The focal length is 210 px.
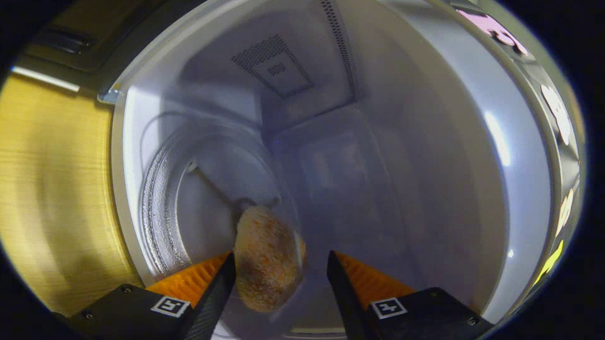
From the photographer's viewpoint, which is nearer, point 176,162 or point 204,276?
point 204,276

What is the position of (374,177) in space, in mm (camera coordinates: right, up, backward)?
(143, -17, -377)

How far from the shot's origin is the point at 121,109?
0.10m

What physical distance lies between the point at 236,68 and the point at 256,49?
3.1cm

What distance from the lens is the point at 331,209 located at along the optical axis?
0.41m

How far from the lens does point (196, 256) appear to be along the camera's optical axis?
12.1cm

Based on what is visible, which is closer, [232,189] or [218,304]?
[218,304]

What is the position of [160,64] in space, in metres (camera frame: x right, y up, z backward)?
(-0.099, 0.087, -0.097)

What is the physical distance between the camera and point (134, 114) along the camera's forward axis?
0.10 meters

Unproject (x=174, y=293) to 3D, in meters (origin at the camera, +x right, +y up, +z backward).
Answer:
(-0.065, -0.073, -0.069)

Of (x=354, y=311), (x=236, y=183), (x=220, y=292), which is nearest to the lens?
(x=354, y=311)

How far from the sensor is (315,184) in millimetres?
419

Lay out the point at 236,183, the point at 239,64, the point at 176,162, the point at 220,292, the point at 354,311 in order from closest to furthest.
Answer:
the point at 354,311 → the point at 220,292 → the point at 176,162 → the point at 239,64 → the point at 236,183

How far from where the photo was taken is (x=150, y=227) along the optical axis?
97 millimetres

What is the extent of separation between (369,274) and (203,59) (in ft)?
0.69

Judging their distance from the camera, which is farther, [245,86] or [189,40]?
[245,86]

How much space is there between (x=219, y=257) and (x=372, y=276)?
0.10 meters

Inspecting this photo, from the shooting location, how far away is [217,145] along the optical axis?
0.608ft

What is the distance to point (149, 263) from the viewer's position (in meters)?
0.09

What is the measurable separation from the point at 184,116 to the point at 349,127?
0.31 m

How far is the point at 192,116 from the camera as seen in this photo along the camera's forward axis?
0.16 metres

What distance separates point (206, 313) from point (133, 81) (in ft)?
0.59

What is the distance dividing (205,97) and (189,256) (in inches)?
6.54
